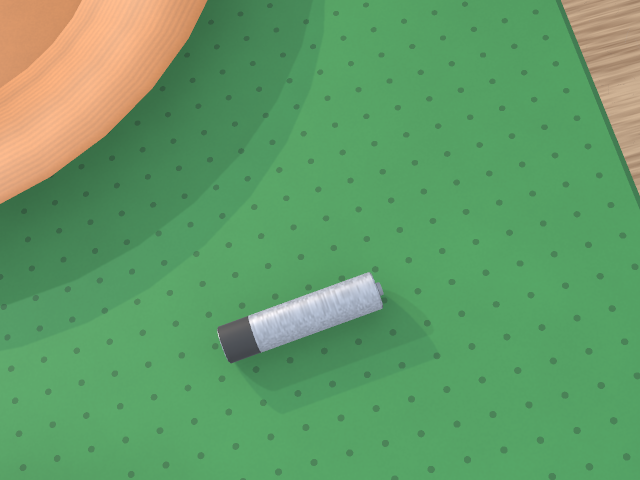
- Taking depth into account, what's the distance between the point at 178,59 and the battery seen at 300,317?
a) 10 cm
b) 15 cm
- a
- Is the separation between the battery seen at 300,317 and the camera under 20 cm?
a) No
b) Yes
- a
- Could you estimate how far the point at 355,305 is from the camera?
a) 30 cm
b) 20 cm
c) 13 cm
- a
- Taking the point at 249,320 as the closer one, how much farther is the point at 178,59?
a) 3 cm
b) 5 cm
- b
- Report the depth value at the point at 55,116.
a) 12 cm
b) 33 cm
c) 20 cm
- b
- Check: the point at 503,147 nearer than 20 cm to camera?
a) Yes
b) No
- b
